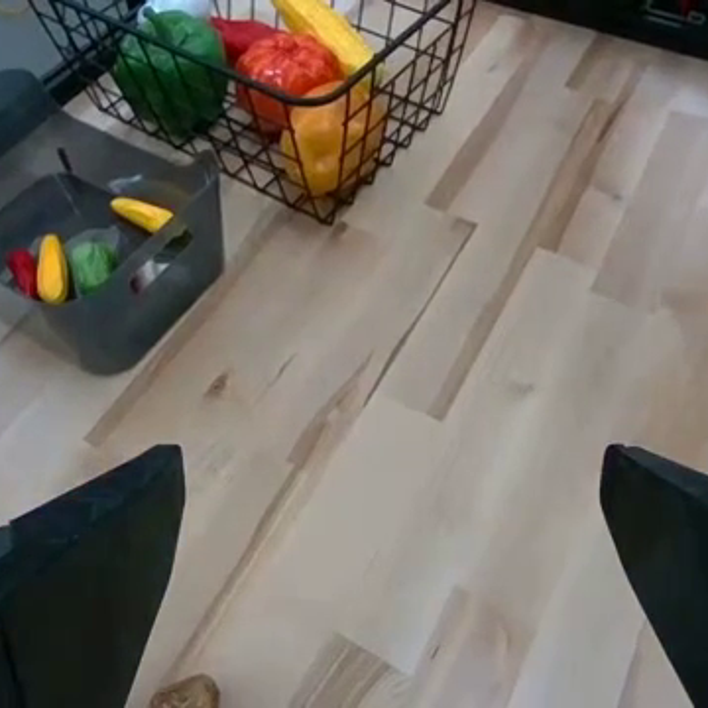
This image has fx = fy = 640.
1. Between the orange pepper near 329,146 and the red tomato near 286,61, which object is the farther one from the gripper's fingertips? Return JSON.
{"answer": "red tomato"}
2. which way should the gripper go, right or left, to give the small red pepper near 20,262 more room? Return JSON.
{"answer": "right"}
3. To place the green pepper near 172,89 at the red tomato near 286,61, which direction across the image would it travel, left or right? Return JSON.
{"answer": "right"}
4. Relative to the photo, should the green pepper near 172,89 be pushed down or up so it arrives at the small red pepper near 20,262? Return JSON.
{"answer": "down"}
